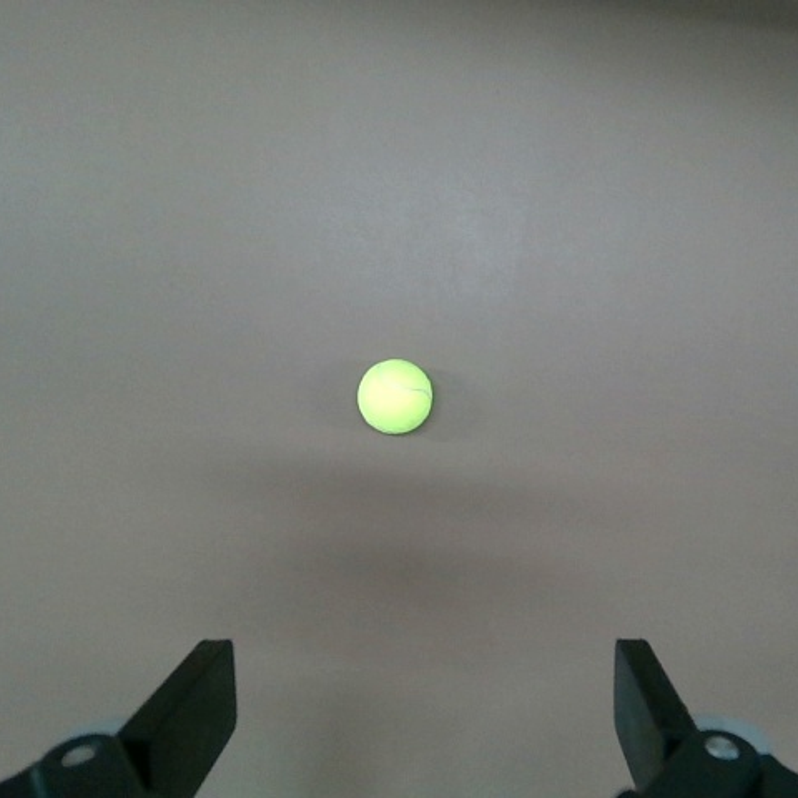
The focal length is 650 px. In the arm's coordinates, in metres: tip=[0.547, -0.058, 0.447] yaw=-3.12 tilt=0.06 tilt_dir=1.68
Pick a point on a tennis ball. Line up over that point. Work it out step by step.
Tennis ball: at (396, 396)
Spot straight below the gripper: (454, 403)
Offset right in the picture ≈ -0.048 m
Offset up in the picture ≈ 0.015 m
Picture right, in the arm's axes = (cos(yaw), sin(yaw)) = (cos(-3.12), sin(-3.12)) = (-1.000, -0.022)
Picture up, in the arm's axes = (-sin(yaw), cos(yaw)) = (0.022, -1.000)
Move = offset right · picture right + offset up · picture up = -0.048 · (-1.000, -0.022) + 0.015 · (0.022, -1.000) = (0.048, -0.014) m
Goal = tip + move = (0.547, -0.058) + (0.048, -0.014) = (0.595, -0.072) m
Distance to move = √(0.048² + (-0.014)²) = 0.050 m
Lined up to begin with (within 0.02 m)? 0.050 ≥ 0.02, so no
